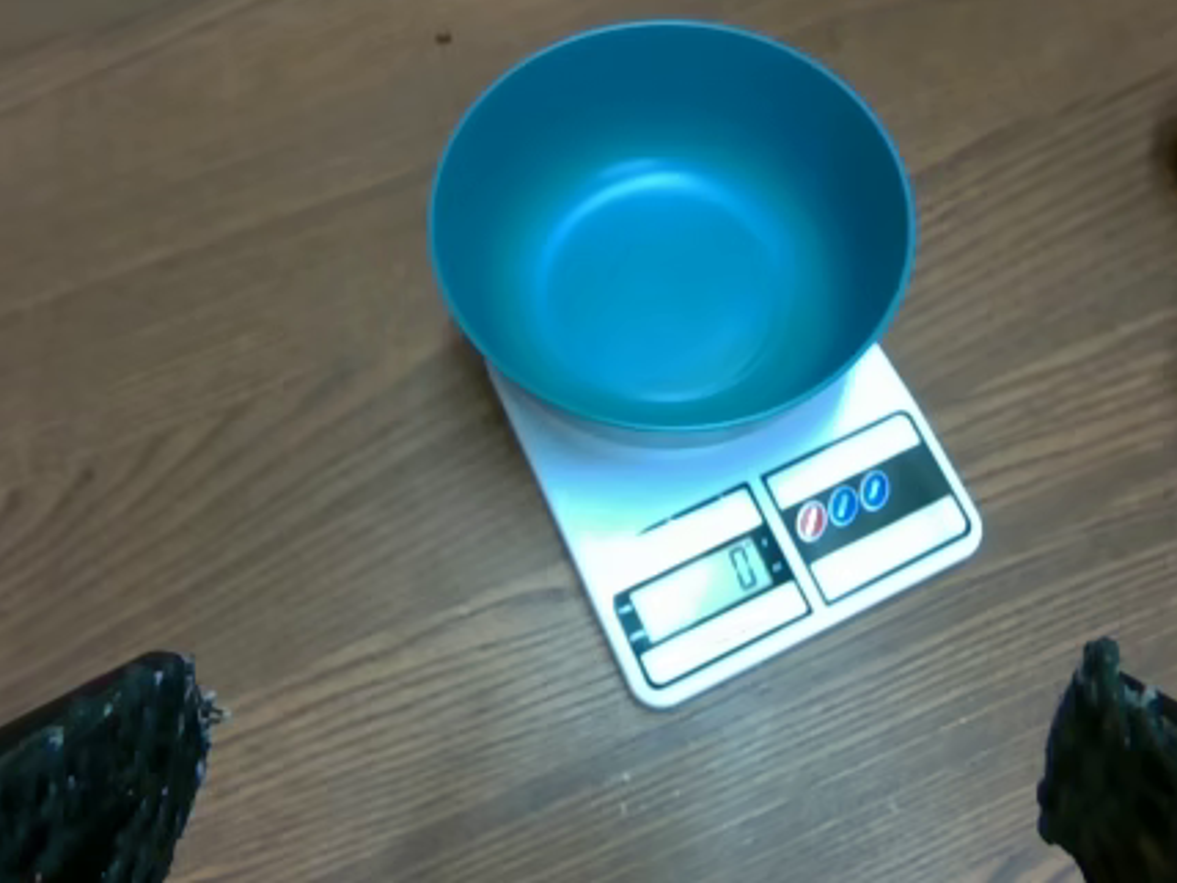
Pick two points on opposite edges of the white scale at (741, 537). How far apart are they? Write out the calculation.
Real size: about 15.1 cm
Edge pixels: (570, 549), (902, 383)
Size in pixels = sqrt((902 - 570)^2 + (549 - 383)^2) = 371 px
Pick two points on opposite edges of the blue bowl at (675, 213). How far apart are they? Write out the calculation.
Real size: about 16.7 cm
Edge pixels: (430, 226), (914, 226)
Size in pixels = 914 - 430 = 484 px
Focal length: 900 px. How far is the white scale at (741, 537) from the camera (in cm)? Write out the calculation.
Depth = focal length * real size / size in pixels = 900 * 15.1 / 371 = 36.6 cm
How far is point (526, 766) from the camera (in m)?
0.33
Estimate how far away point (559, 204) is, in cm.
37.2
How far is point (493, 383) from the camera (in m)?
0.39
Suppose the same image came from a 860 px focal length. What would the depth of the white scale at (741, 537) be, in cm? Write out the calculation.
Depth = focal length * real size / size in pixels = 860 * 15.1 / 371 = 35.0 cm
